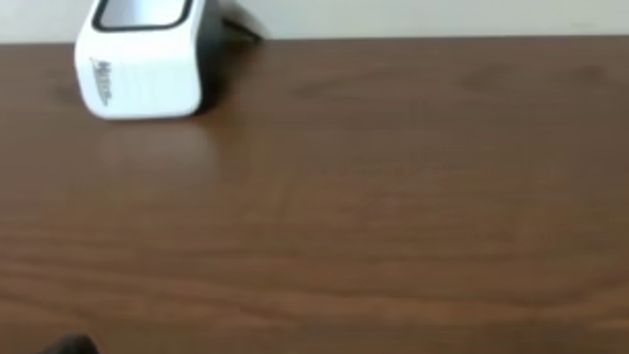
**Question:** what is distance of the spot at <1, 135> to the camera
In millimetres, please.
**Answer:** 532 millimetres

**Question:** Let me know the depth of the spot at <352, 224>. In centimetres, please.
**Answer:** 39.2 centimetres

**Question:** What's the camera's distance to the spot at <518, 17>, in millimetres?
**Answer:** 578 millimetres

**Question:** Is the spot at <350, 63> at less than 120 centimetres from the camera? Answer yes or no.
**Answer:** yes

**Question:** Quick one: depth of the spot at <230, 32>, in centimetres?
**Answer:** 64.3 centimetres

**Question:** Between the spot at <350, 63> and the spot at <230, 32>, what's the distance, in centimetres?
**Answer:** 13.2 centimetres

